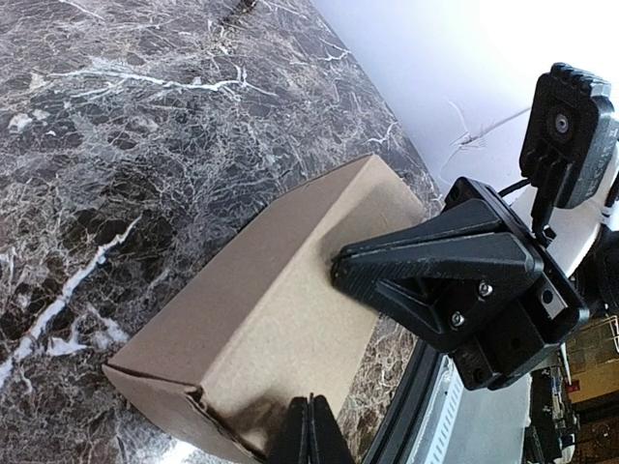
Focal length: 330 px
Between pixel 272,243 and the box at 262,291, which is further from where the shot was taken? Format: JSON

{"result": "pixel 272,243"}

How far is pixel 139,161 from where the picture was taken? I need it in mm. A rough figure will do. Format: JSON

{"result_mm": 192}

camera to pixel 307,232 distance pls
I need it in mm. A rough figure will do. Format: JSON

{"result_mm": 138}

